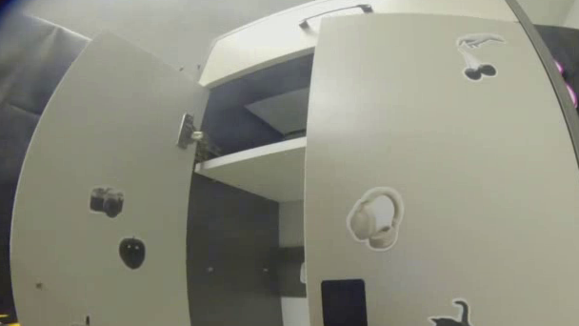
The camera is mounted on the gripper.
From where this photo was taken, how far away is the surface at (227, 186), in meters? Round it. The camera is 0.55m from the surface at (227, 186).
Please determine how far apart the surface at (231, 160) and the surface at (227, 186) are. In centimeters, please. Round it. 10cm or so.
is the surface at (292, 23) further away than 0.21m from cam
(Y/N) Y.
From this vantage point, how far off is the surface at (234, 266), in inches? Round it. 20in.
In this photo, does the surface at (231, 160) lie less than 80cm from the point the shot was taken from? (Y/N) Y.
